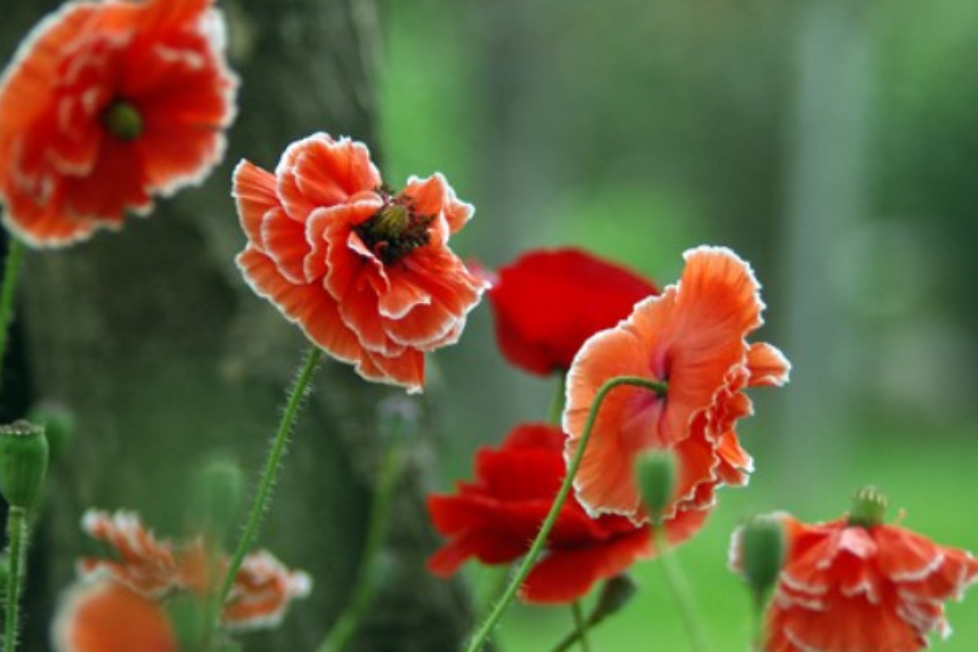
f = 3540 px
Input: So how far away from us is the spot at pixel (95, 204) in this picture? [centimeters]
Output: 98.1
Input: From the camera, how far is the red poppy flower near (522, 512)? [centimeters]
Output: 97.4
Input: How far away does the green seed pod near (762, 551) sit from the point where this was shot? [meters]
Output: 0.843
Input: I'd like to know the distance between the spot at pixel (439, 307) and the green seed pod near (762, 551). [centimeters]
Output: 11.1
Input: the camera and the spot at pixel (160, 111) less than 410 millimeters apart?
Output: No
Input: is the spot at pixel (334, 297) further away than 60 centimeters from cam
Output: Yes
